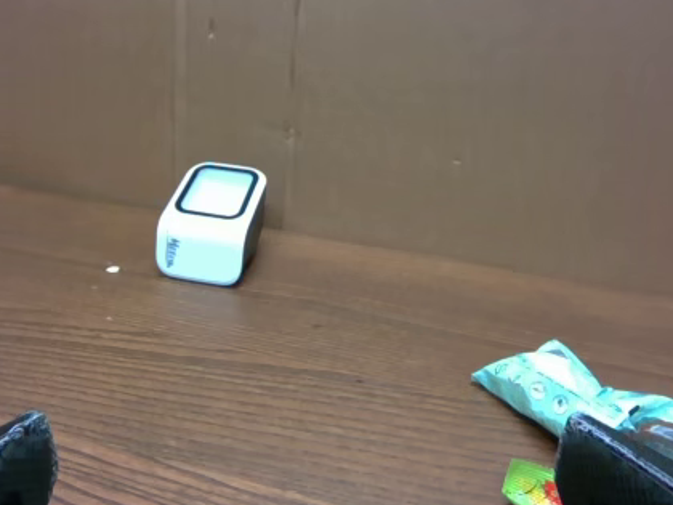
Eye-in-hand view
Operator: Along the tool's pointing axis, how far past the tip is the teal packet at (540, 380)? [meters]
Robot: around 0.220 m
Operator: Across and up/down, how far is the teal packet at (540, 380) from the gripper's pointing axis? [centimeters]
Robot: right 16.4 cm; down 16.1 cm
